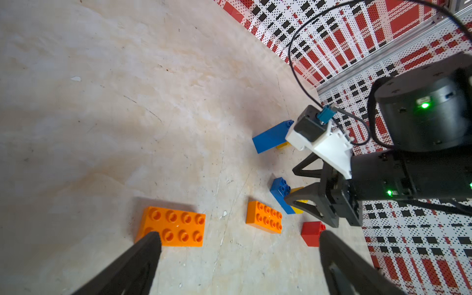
[INFO] the long blue brick at (272, 136) horizontal side vs hand: Right
[INFO] the long blue brick at (272, 136) depth value: 30 cm
